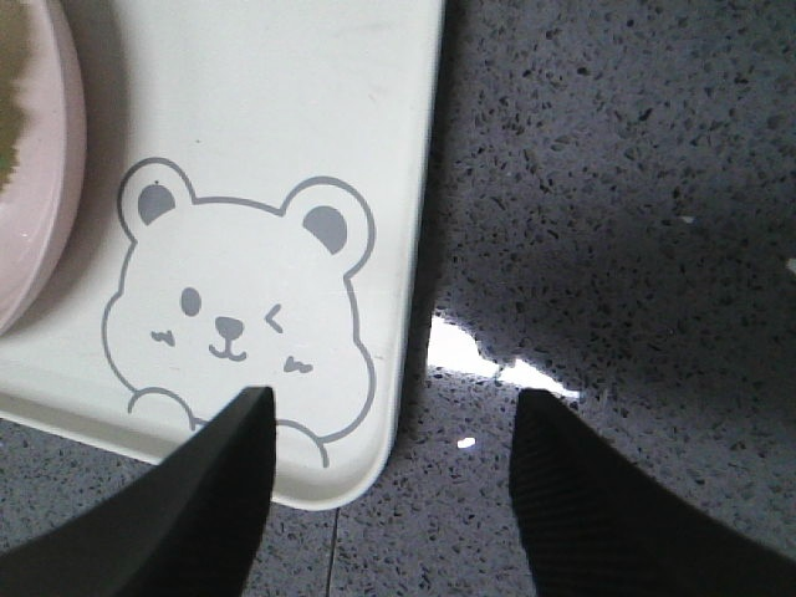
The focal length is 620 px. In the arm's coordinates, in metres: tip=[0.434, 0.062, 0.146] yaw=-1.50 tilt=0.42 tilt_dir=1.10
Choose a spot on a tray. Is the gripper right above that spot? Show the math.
Tray: pixel (239, 255)
Going straight down, the gripper lands at: (488, 338)
Offset right in the picture ≈ -0.091 m
Offset up in the picture ≈ 0.021 m
Picture right, in the arm's axes = (cos(yaw), sin(yaw)) = (cos(-1.50), sin(-1.50)) = (0.071, -0.997)
Picture up, in the arm's axes = (-sin(yaw), cos(yaw)) = (0.997, 0.071)
Move = offset right · picture right + offset up · picture up = -0.091 · (0.071, -0.997) + 0.021 · (0.997, 0.071) = (0.014, 0.092) m
Goal = tip + move = (0.434, 0.062) + (0.014, 0.092) = (0.448, 0.154) m
Length of the move = √(0.014² + 0.092²) = 0.093 m
Lined up (within 0.02 m)? 0.093 ≥ 0.02, so no
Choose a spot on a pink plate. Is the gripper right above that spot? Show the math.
Pink plate: pixel (40, 195)
Going straight down, the gripper lands at: (488, 338)
Offset right in the picture ≈ -0.182 m
Offset up in the picture ≈ 0.039 m
Picture right, in the arm's axes = (cos(yaw), sin(yaw)) = (cos(-1.50), sin(-1.50)) = (0.071, -0.997)
Picture up, in the arm's axes = (-sin(yaw), cos(yaw)) = (0.997, 0.071)
Move = offset right · picture right + offset up · picture up = -0.182 · (0.071, -0.997) + 0.039 · (0.997, 0.071) = (0.026, 0.184) m
Goal = tip + move = (0.434, 0.062) + (0.026, 0.184) = (0.460, 0.246) m
Length of the move = √(0.026² + 0.184²) = 0.186 m
Lined up (within 0.02 m)? 0.186 ≥ 0.02, so no
